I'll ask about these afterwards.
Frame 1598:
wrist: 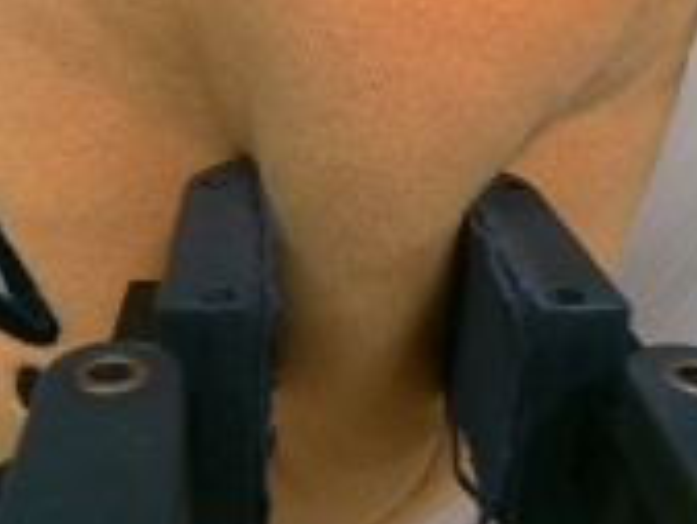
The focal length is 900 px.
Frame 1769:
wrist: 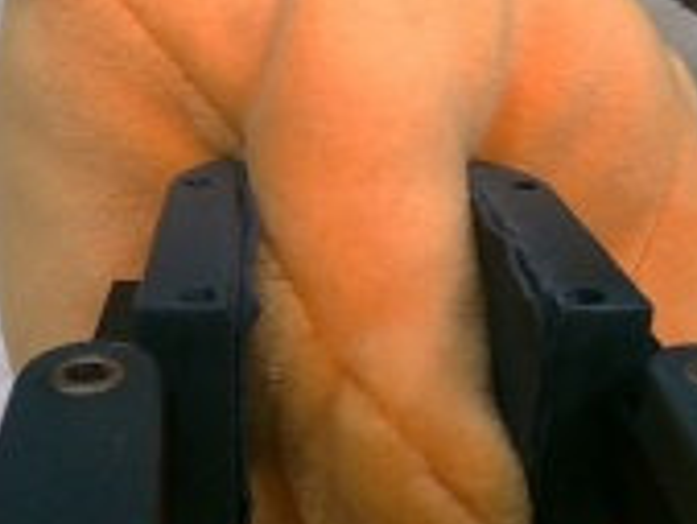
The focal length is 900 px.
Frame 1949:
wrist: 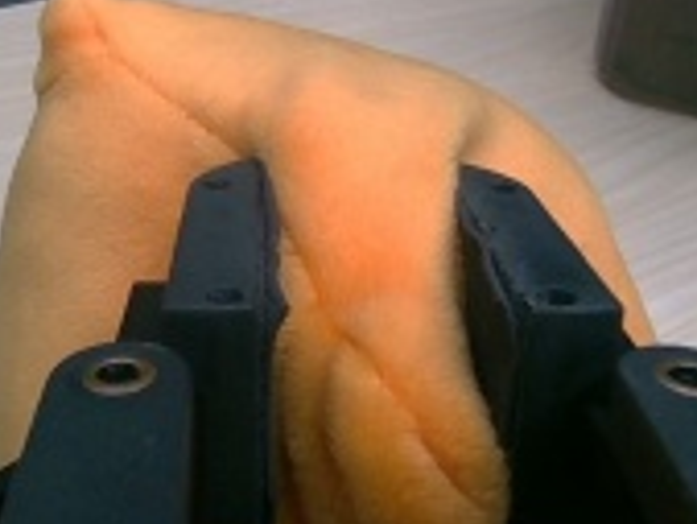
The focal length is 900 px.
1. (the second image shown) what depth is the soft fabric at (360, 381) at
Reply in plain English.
90 millimetres or so.
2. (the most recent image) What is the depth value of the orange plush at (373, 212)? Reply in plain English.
Roughly 99 millimetres from the viewpoint.
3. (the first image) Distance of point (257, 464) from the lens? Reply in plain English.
About 79 millimetres.
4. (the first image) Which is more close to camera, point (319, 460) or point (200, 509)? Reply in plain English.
Point (200, 509) is closest.
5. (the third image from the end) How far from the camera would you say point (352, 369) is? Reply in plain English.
97 millimetres or so.
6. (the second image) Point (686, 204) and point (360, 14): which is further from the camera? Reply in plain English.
My answer is point (686, 204).
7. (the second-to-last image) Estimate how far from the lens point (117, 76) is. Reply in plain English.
Looks like 114 millimetres.
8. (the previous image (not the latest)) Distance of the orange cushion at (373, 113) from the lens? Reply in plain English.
About 97 millimetres from the camera.
